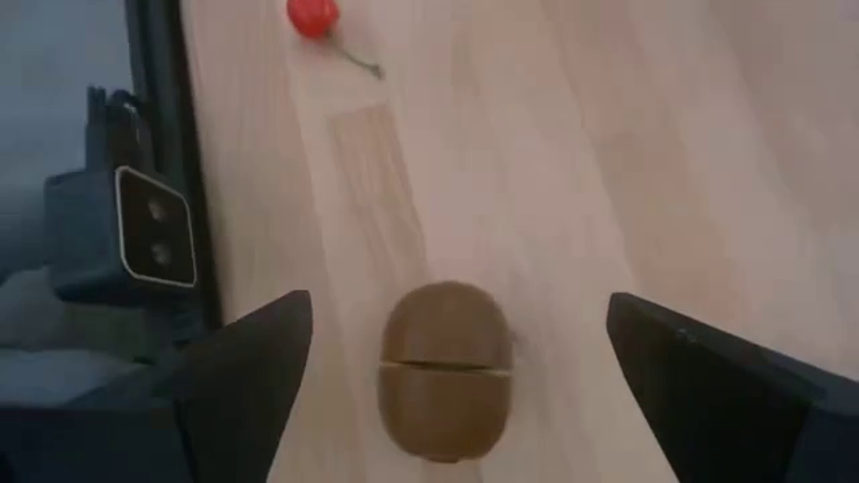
To line the hand up with the brown kiwi @ column 446, row 369, how far left or right, and how far up or down? Roughly is fine. 0.00 m to the left and 0.05 m down.
Approach-axis distance from fingertips to the brown kiwi @ column 446, row 369, please. Roughly is fine. 0.04 m.
